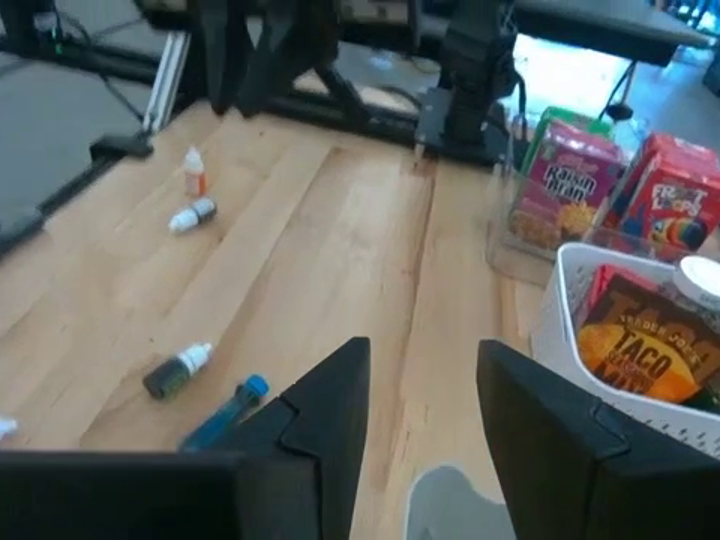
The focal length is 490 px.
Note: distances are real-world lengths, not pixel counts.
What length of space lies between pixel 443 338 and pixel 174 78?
467mm

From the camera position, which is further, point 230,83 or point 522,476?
point 230,83

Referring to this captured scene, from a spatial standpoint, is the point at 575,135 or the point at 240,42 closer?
the point at 240,42

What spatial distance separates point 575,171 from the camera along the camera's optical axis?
0.44m

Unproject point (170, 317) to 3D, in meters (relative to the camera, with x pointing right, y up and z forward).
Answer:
(-0.144, -0.036, 0.378)

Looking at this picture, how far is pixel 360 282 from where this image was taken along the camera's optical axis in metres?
0.44

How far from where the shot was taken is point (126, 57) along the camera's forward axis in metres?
0.70

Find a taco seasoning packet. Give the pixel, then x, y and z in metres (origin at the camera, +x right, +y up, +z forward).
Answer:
[650, 353], at (0.183, -0.053, 0.295)

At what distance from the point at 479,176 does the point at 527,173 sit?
166 mm

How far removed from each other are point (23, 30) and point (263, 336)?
1.965 feet

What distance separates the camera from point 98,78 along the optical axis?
699mm

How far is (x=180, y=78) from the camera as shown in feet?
2.09

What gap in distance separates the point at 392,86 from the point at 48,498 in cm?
84.8

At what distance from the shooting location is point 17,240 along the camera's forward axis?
0.41 m

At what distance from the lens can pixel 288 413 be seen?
0.07 meters

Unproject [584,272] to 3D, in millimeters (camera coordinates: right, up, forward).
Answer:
(180, -2, 380)

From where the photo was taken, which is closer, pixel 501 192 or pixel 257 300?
pixel 257 300

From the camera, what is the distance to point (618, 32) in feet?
2.89
